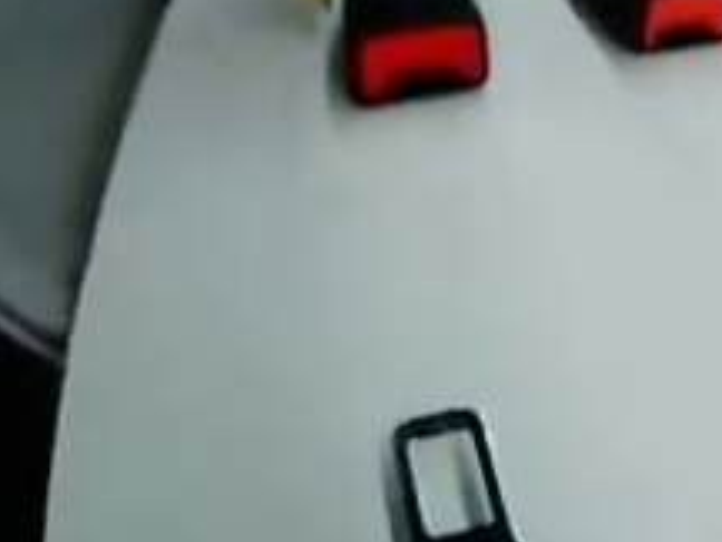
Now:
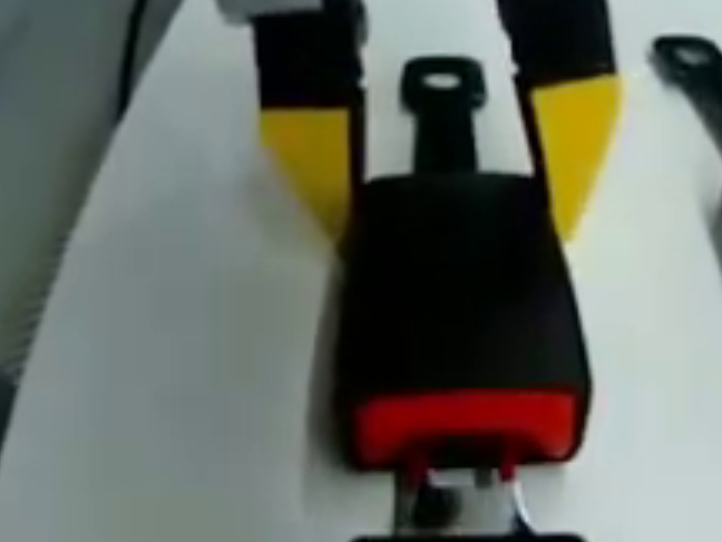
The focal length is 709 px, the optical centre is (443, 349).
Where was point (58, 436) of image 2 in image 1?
[156, 141]
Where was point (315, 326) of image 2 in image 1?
[320, 63]
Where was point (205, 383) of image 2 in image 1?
[254, 98]
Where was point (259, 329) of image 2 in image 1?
[285, 70]
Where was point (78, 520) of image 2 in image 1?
[175, 173]
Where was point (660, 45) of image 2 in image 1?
out of view
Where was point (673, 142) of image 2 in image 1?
out of view
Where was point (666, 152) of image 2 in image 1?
out of view
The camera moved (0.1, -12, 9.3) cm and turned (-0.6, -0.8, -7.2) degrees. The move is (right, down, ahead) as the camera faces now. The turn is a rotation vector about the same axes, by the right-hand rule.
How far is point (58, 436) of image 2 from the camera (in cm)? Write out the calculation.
In image 1: (156, 141)
Lens distortion: too large to triangulate
Depth ≈ 16.3 cm
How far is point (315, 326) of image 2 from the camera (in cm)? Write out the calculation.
In image 1: (320, 63)
Lens distortion: too large to triangulate
Depth ≈ 18.0 cm
